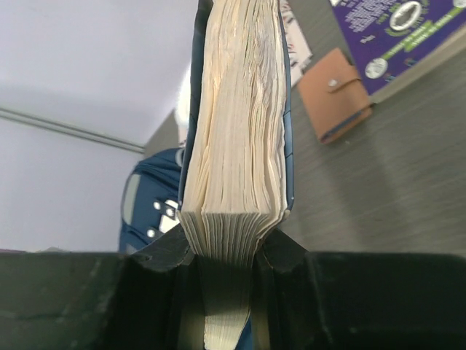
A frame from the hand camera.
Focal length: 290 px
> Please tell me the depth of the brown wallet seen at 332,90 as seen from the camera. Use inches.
13.9 in
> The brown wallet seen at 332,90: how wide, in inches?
3.1 in
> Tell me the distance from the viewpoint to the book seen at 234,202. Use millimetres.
82 mm
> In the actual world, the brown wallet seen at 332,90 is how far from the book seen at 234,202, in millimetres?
319 mm
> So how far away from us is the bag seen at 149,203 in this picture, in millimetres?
544 mm
